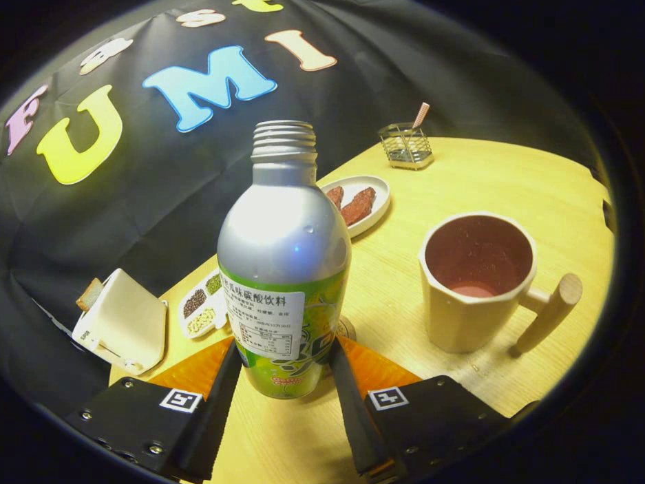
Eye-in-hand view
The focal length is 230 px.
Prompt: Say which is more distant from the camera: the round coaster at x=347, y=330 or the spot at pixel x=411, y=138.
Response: the spot at pixel x=411, y=138

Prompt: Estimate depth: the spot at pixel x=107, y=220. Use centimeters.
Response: ~38.0 centimeters

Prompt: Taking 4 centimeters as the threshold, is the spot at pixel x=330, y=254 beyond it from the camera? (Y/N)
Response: Y

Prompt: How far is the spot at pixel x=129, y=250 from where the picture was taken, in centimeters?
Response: ~43.5 centimeters

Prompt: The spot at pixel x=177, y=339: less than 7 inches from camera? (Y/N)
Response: N

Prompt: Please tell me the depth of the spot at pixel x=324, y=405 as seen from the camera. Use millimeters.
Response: ~154 millimeters

